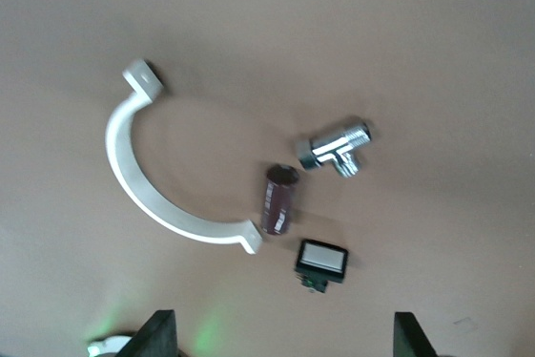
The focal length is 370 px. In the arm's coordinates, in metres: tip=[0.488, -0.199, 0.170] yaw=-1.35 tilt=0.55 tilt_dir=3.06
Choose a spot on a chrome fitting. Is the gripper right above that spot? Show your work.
Chrome fitting: pixel (336, 146)
Spot straight below the gripper: (330, 157)
Gap right in the image ~ 0.004 m
Gap up in the image ~ 0.009 m
Image right, in the arm's axes = (cos(yaw), sin(yaw)) = (cos(-1.35), sin(-1.35)) = (0.219, -0.976)
Image up, in the arm's axes = (-sin(yaw), cos(yaw)) = (0.976, 0.219)
Move = gap right * image right + gap up * image up = 0.004 * (0.219, -0.976) + 0.009 * (0.976, 0.219) = (0.010, -0.002) m
Goal = tip + move = (0.488, -0.199) + (0.010, -0.002) = (0.498, -0.201) m
Distance to move = sqrt(0.010**2 + (-0.002)**2) = 0.010 m
Lined up (within 0.02 m)? 0.010 < 0.02, so yes
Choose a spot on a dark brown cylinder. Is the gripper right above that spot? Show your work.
Dark brown cylinder: pixel (278, 200)
Spot straight below the gripper: (330, 157)
Gap right in the image ~ -0.043 m
Gap up in the image ~ -0.044 m
Image right, in the arm's axes = (cos(yaw), sin(yaw)) = (cos(-1.35), sin(-1.35)) = (0.219, -0.976)
Image up, in the arm's axes = (-sin(yaw), cos(yaw)) = (0.976, 0.219)
Move = gap right * image right + gap up * image up = -0.043 * (0.219, -0.976) + (-0.044) * (0.976, 0.219) = (-0.052, 0.032) m
Goal = tip + move = (0.488, -0.199) + (-0.052, 0.032) = (0.436, -0.167) m
Distance to move = sqrt((-0.052)**2 + 0.032**2) = 0.061 m
Lined up (within 0.02 m)? 0.061 >= 0.02, so no
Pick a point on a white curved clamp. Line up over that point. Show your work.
White curved clamp: pixel (141, 188)
Spot straight below the gripper: (330, 157)
Gap right in the image ~ -0.186 m
Gap up in the image ~ -0.058 m
Image right, in the arm's axes = (cos(yaw), sin(yaw)) = (cos(-1.35), sin(-1.35)) = (0.219, -0.976)
Image up, in the arm's axes = (-sin(yaw), cos(yaw)) = (0.976, 0.219)
Move = gap right * image right + gap up * image up = -0.186 * (0.219, -0.976) + (-0.058) * (0.976, 0.219) = (-0.097, 0.169) m
Goal = tip + move = (0.488, -0.199) + (-0.097, 0.169) = (0.391, -0.030) m
Distance to move = sqrt((-0.097)**2 + 0.169**2) = 0.195 m
Already lined up (within 0.02 m)? 0.195 >= 0.02, so no
